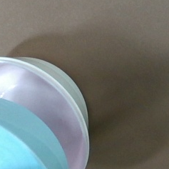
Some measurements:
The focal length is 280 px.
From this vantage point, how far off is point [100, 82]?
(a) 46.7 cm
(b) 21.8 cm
(b)
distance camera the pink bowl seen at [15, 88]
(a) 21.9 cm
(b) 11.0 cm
(a)
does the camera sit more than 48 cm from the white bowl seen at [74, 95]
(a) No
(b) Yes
(a)
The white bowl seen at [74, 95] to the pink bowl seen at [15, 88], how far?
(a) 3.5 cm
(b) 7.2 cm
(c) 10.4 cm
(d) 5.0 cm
(d)
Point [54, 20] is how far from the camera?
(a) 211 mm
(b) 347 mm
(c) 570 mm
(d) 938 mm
(a)
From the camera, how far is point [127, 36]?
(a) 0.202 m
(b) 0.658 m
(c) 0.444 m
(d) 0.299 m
(a)
